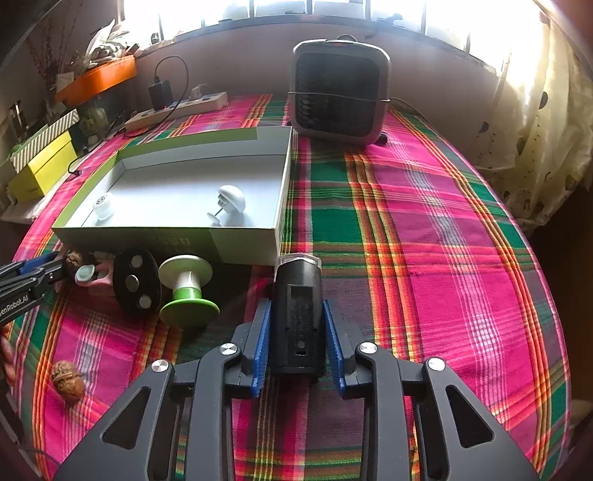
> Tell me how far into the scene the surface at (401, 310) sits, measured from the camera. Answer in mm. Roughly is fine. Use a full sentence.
The surface at (401, 310) is at a depth of 126 millimetres.
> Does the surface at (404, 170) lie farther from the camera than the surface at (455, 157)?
no
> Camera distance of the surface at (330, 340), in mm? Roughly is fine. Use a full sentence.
In camera coordinates, the surface at (330, 340) has a depth of 89 millimetres.
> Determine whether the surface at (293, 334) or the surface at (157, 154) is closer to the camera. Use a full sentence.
Comparing the surface at (293, 334) with the surface at (157, 154), the nearer to the camera is the surface at (293, 334).
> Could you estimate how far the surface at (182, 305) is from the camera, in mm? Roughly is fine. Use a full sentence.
The range from the camera to the surface at (182, 305) is 99 millimetres.
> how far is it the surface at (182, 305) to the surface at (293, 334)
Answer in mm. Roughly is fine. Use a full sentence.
The direct distance between the surface at (182, 305) and the surface at (293, 334) works out to 55 millimetres.
